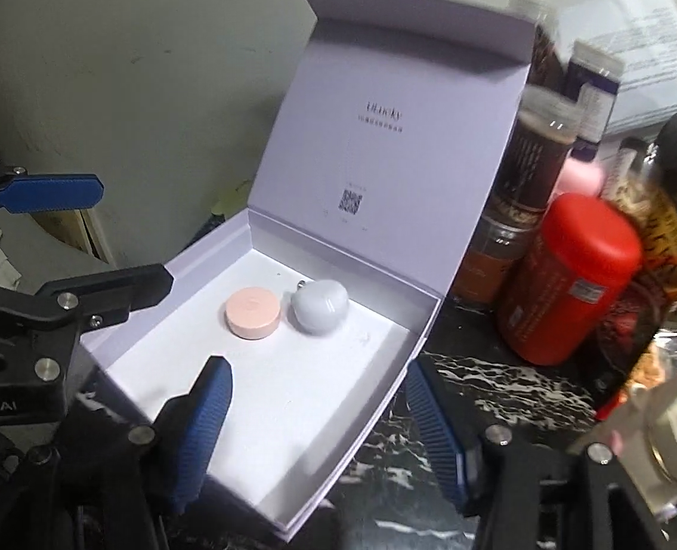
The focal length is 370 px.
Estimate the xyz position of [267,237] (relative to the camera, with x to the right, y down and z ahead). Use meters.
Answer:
(-0.076, -0.041, 0.387)

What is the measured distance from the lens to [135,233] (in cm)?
72.5

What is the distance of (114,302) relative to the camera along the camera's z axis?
0.105 metres

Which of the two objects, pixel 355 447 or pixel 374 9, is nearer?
pixel 355 447

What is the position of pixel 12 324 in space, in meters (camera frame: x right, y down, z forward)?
(-0.088, 0.014, 0.070)

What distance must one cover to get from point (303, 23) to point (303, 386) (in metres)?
0.414

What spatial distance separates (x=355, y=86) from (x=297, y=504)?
1.173ft

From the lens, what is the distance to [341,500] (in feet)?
0.766

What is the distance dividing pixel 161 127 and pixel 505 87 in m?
0.520

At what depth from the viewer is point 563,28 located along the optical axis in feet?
0.904

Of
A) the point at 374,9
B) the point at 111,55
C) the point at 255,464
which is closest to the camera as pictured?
the point at 255,464

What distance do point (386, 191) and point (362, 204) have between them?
0.084ft

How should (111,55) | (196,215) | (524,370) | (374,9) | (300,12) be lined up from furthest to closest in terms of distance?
(196,215)
(111,55)
(300,12)
(524,370)
(374,9)

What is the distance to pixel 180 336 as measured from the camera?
32.0 cm

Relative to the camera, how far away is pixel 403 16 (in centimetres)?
26.9

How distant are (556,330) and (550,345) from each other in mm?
21

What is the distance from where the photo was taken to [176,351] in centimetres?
30.9

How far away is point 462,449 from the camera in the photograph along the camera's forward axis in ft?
0.239

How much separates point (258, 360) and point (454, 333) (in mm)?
193

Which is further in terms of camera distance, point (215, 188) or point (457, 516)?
point (215, 188)

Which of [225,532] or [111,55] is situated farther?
[111,55]

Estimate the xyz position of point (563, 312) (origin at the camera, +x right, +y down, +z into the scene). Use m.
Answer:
(0.196, 0.034, 0.275)

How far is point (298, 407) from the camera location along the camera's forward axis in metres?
0.285
